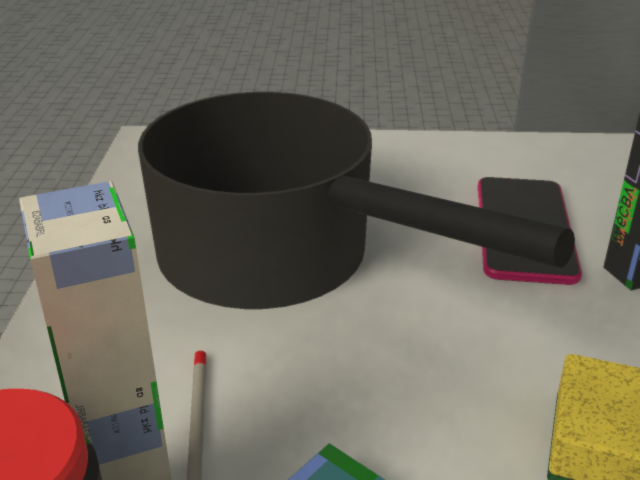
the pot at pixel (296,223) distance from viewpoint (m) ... 0.534
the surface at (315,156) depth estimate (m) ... 0.670
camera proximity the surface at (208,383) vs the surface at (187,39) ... surface at (208,383)
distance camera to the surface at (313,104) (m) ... 0.647
